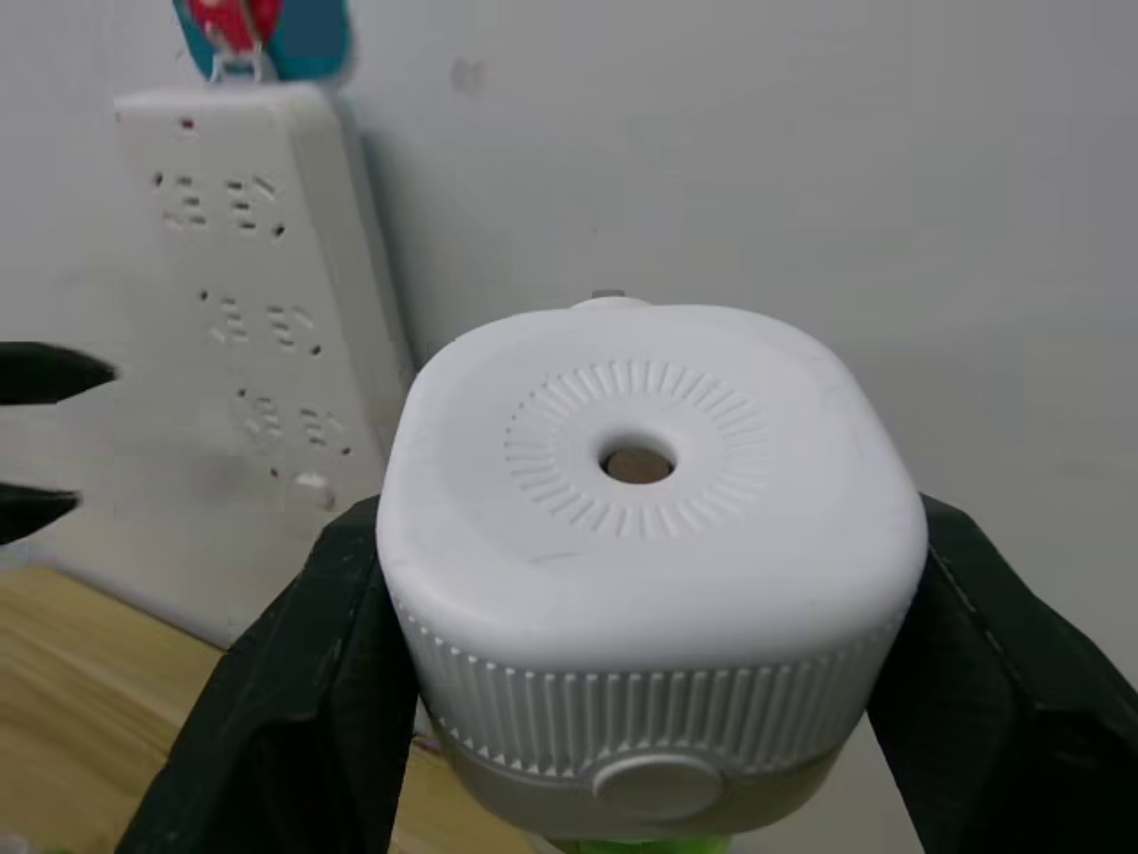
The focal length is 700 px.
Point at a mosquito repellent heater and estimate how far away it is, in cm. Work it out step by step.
Pixel: (653, 520)
Edges: (383, 568), (920, 568)
Size in pixels = 920 − 383 = 537 px
Real size ≈ 5.0 cm
Distance from the camera = focal length × real size ÷ size in pixels = 700 × 5.0 ÷ 537 = 6.5 cm
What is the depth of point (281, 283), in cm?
24.2
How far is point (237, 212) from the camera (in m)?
0.233
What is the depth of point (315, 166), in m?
0.220
